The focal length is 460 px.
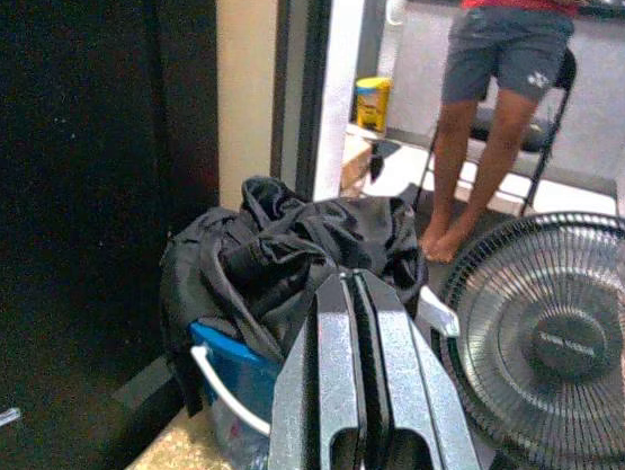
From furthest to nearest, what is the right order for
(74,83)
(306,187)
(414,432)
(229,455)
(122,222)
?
(306,187) > (229,455) > (122,222) > (74,83) > (414,432)

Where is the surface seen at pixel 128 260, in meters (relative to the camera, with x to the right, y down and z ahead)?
(-0.229, 0.032, 0.562)

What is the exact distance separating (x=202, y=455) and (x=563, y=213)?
1.969 feet

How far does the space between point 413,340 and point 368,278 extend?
0.059 ft

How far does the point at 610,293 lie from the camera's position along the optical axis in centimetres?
54.2

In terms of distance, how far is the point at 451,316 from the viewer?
591mm

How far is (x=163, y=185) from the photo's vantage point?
22.86 inches

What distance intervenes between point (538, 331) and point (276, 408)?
58.5 centimetres

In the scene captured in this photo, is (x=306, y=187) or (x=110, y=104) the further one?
(x=306, y=187)

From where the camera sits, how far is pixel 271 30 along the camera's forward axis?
1.14m

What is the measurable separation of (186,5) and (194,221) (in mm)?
264

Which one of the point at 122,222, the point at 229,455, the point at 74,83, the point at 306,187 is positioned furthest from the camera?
the point at 306,187

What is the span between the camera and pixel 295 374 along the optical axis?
7.9 centimetres

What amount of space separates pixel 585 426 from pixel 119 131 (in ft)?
2.10

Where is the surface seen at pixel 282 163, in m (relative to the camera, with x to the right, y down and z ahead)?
(-0.088, -0.202, 1.291)

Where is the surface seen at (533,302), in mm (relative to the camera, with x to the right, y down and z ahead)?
(281, 86, 586)

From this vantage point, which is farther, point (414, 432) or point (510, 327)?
point (510, 327)

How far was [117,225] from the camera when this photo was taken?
0.53 m

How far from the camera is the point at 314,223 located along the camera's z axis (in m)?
0.53

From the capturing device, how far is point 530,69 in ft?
4.33

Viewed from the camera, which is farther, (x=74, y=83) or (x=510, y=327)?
(x=510, y=327)

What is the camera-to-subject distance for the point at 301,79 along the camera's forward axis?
1282mm

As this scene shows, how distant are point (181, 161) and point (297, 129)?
793mm
